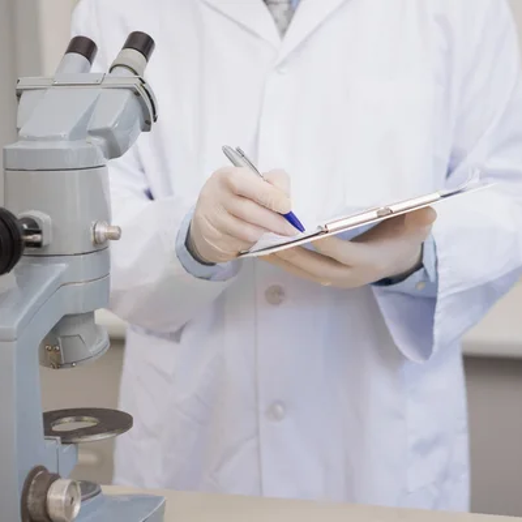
The camera is separated from point (454, 163) by 1.94 m.
Between the clipboard at (362, 218) and the white latex glove at (363, 253), the distance is 0.22 m.
Of the white latex glove at (363, 253) and the clipboard, the more remote from the camera is the white latex glove.
